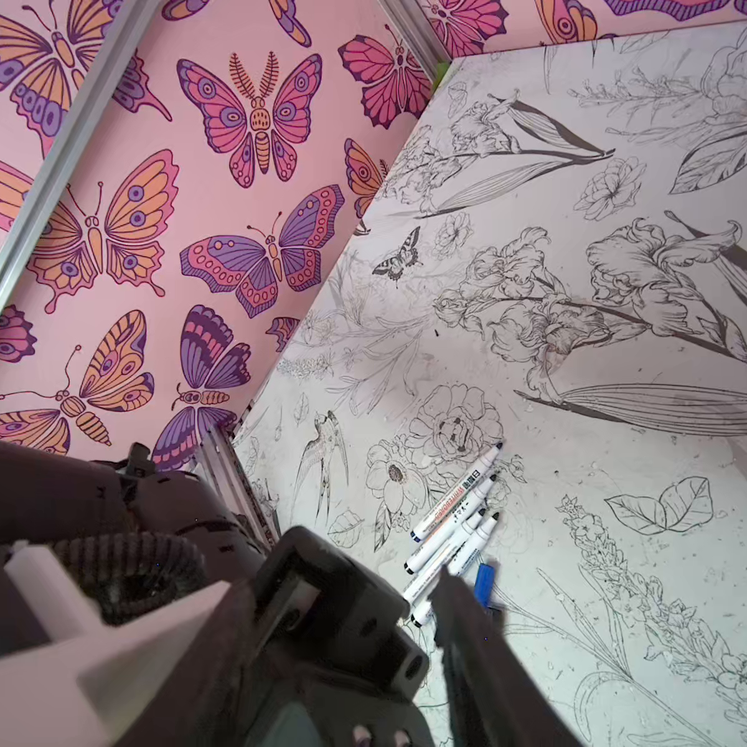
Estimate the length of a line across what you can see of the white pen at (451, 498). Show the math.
Actual span ≈ 12.6 cm
Opposite edges: (414, 539), (502, 442)
Span in pixels = sqrt((502 - 414)^2 + (539 - 442)^2) = 131 px
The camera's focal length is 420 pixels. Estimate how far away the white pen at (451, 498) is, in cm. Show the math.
Depth = focal length * actual span / span in pixels = 420 * 12.6 / 131 = 40.4 cm
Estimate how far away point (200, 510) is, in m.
0.19
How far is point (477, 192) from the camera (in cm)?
53.8
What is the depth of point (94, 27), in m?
0.51
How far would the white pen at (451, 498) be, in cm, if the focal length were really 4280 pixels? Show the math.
Depth = focal length * actual span / span in pixels = 4280 * 12.6 / 131 = 411.7 cm
